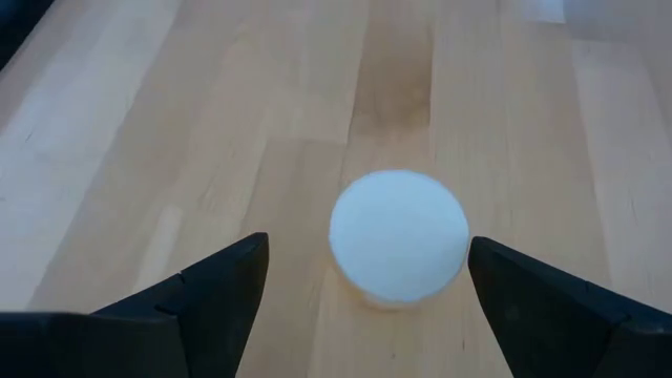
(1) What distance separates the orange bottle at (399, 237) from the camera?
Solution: About 4.4 inches.
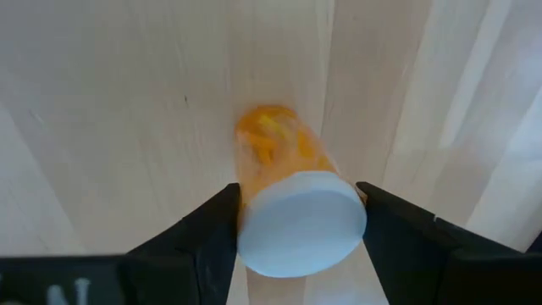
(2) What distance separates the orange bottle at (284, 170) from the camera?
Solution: About 3.6 inches.
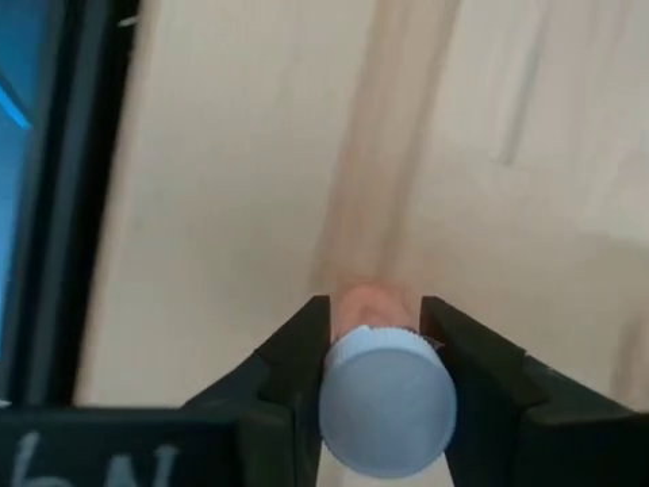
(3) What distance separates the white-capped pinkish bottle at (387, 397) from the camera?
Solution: About 3.0 inches.
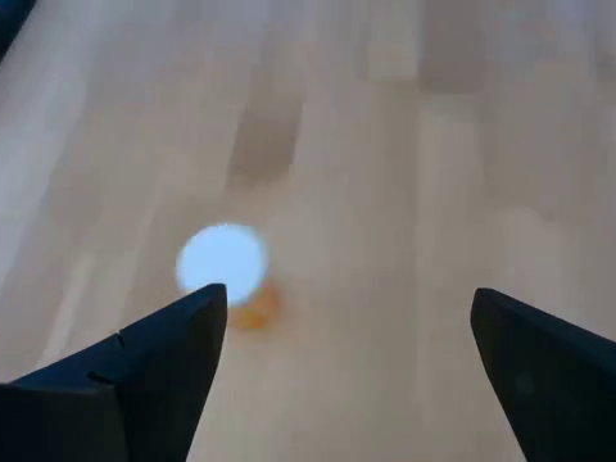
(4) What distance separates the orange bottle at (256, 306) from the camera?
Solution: About 9.2 inches.
